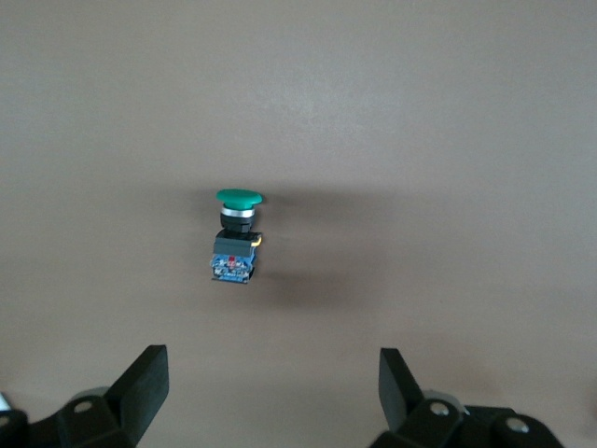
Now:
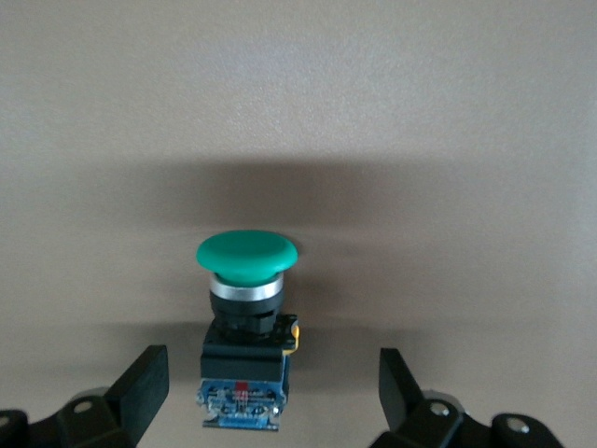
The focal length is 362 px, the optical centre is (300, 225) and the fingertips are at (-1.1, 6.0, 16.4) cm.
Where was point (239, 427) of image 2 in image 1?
[228, 280]
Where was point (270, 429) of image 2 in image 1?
[243, 283]
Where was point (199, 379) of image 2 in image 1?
[212, 254]
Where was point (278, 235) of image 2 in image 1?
[254, 192]
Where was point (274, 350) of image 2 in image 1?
[247, 242]
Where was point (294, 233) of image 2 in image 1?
[263, 192]
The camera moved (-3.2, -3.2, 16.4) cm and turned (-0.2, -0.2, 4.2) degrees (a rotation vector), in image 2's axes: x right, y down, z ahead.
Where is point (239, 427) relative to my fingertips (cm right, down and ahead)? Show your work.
In image 1: (228, 280)
Lens distortion: small
Without the rotation = (228, 280) rotated by (0.2, 0.2, -4.2) degrees = (234, 284)
Shift in y = 284 - 427 = -143 px
Pixels from centre = 284 - 225 = 59 px
Depth = (focal length * move down - pixels from centre * move ahead) / shift = (362 * (-3.2) - 59 * 16.4) / (-143) = (-1158.4 - 967.6) / (-143) = -2126 / (-143) = 14.9 cm
Right of the camera = (x - centre x) * depth / focal length = (239 - 300) * 14.9 / 362 = -2.5 cm
Down from the camera = (y - centre y) * depth / focal length = (427 - 225) * 14.9 / 362 = 8.3 cm
From the fingertips = (right, down, depth) - fingertips = (-2.5, 8.3, 14.9) - (-1.1, 6.0, 16.4) = (-1.4, 2.3, -1.5) cm
If I closed now, would that point be between the fingertips? no
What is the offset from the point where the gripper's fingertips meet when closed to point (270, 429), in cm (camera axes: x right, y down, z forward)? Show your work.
In image 1: (243, 283)
Lens distortion: small
Without the rotation = (243, 283) rotated by (0.2, 0.2, -4.2) degrees = (249, 286)
Shift in y = 286 - 429 = -143 px
Pixels from centre = 286 - 225 = 61 px
Depth = (focal length * move down - pixels from centre * move ahead) / shift = (362 * (-3.2) - 61 * 16.4) / (-143) = (-1158.4 - 1000.4) / (-143) = -2158.8 / (-143) = 15.1 cm
Right of the camera = (x - centre x) * depth / focal length = (270 - 300) * 15.1 / 362 = -1.3 cm
Down from the camera = (y - centre y) * depth / focal length = (429 - 225) * 15.1 / 362 = 8.5 cm
From the fingertips = (right, down, depth) - fingertips = (-1.3, 8.5, 15.1) - (-1.1, 6.0, 16.4) = (-0.2, 2.5, -1.3) cm
If I closed now, would that point be between the fingertips? no
